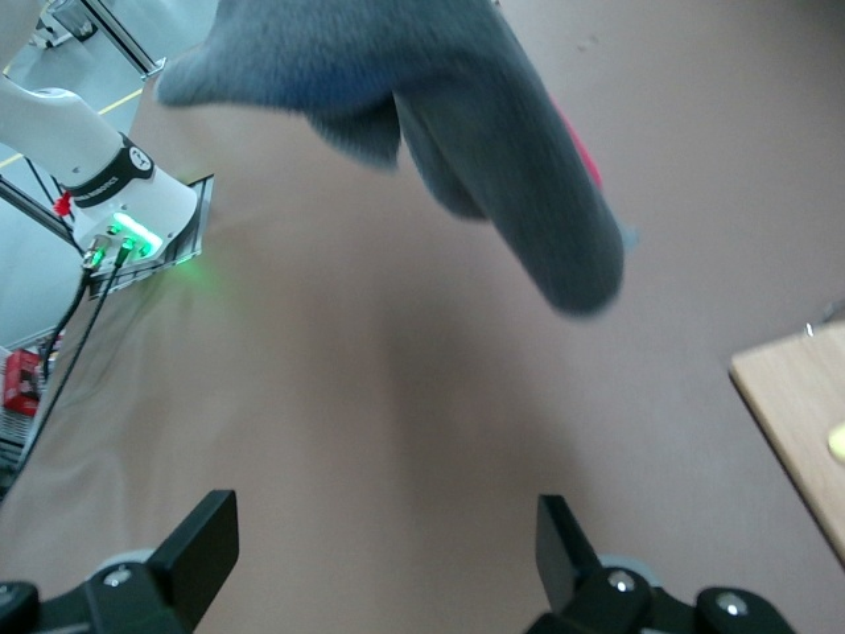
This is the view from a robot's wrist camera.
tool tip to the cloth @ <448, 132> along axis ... 55 millimeters
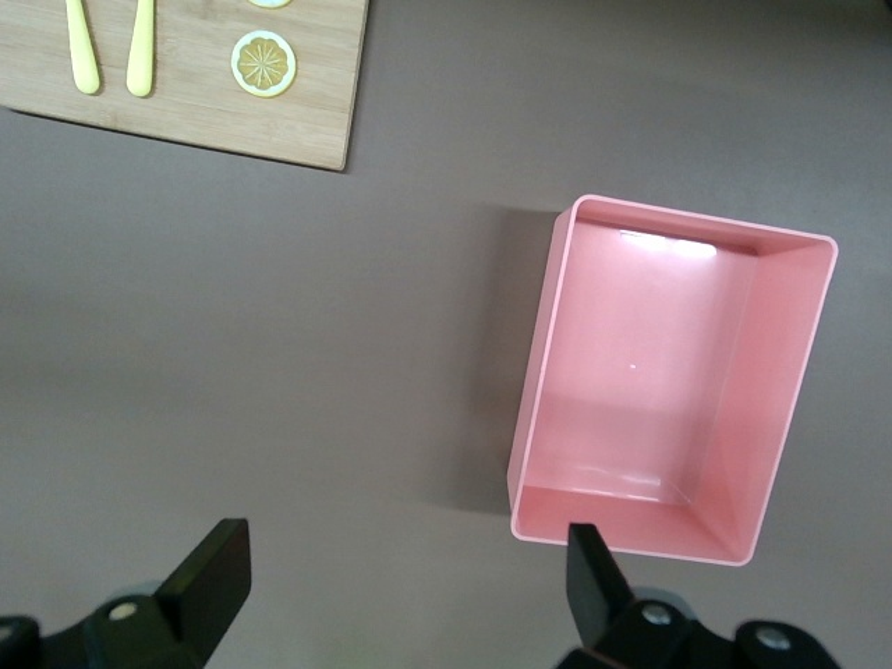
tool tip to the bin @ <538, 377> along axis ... 333 millimeters
